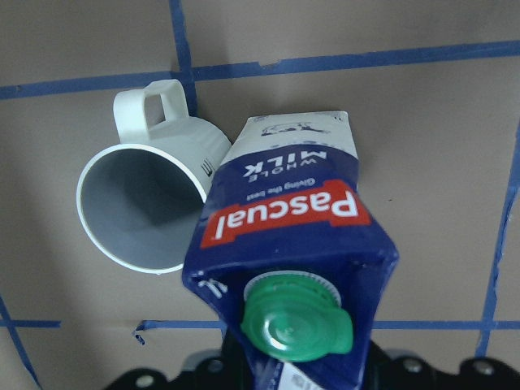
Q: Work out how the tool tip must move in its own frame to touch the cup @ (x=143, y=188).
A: Left: 10.2 centimeters; up: 4.8 centimeters; forward: 13.2 centimeters
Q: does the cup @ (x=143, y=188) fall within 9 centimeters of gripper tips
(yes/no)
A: No
